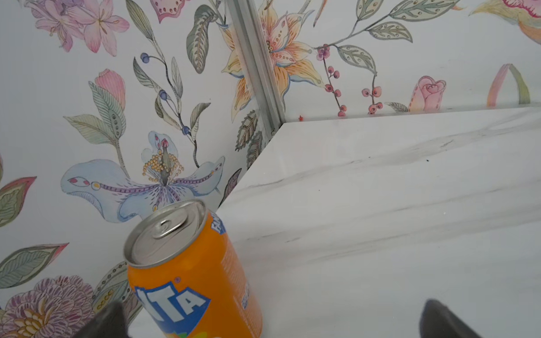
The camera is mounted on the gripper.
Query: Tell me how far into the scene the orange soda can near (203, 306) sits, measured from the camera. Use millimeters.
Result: Roughly 189 mm
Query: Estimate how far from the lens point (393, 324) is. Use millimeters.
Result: Roughly 226 mm
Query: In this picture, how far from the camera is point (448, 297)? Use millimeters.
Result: Roughly 228 mm
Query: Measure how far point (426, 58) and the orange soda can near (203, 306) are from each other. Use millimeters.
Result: Roughly 451 mm
